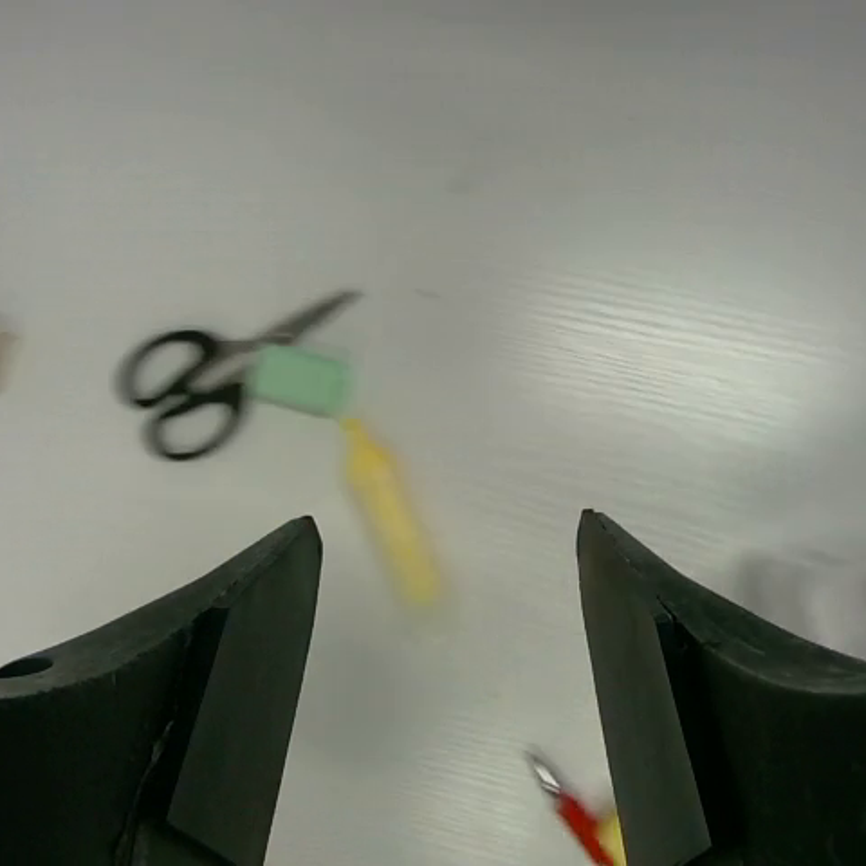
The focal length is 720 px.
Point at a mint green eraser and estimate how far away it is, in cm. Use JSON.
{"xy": [302, 379], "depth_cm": 30.5}
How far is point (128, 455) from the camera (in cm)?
32.6
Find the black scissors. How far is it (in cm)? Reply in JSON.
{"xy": [199, 386], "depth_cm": 32.3}
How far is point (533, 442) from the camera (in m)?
0.312
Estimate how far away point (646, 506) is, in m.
0.307
